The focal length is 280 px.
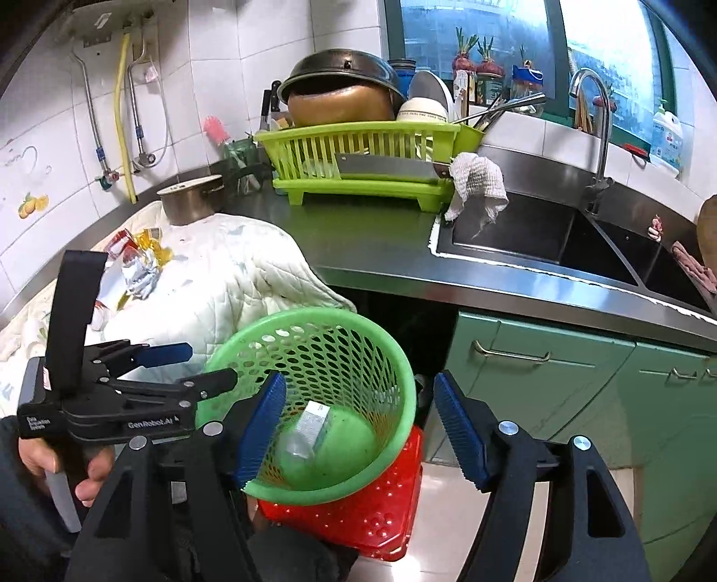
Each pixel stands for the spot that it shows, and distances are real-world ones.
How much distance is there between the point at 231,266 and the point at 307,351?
0.18m

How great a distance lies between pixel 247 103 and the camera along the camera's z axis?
705 millimetres

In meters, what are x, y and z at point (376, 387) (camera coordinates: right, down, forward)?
(0.028, 0.126, 0.407)

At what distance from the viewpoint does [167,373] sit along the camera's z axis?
0.892ft

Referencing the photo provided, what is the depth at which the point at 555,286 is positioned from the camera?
1.043ft

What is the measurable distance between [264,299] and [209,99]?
26.76 inches

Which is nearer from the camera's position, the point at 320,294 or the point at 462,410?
the point at 462,410

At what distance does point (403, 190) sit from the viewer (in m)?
0.47

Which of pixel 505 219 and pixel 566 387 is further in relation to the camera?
pixel 505 219

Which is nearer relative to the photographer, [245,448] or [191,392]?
[245,448]

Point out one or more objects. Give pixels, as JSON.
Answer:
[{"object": "clear cup", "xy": [296, 446]}]

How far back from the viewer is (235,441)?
0.234 feet

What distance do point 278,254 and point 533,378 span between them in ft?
1.52

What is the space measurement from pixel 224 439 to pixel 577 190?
91.3 centimetres

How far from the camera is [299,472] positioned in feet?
1.39

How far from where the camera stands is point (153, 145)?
56.2cm

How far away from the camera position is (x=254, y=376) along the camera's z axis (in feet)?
1.31

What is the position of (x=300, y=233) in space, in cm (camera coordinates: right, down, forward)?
(-10.2, -12.5, 46.8)
